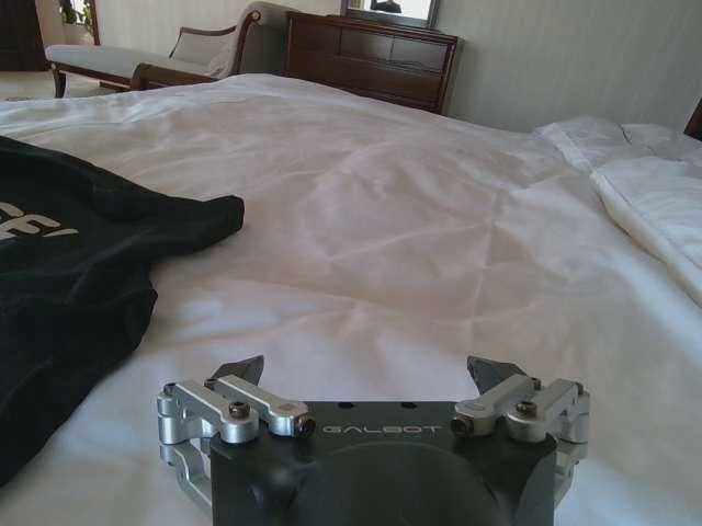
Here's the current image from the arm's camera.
### Of the surface at x=319, y=330 and the surface at x=333, y=106, which has the smaller depth?
The surface at x=319, y=330.

### Camera-to-surface at x=53, y=52 range? Roughly is fine.
~3314 mm.

### Quick one: the surface at x=297, y=60 nearer the lens than the surface at x=160, y=219? (yes/no)
No.

### Checking: how far is the surface at x=470, y=266 from my camera right now? Roughly is fine.
~471 mm.

### Range to the surface at x=581, y=307? Roughly is fine.
~416 mm.

### Measure the surface at x=333, y=106 to the surface at x=160, y=219, straight line. Roughly is fine.
~819 mm.

### The surface at x=297, y=60 and the surface at x=581, y=307: distance? Roughly is fine.
~3007 mm.

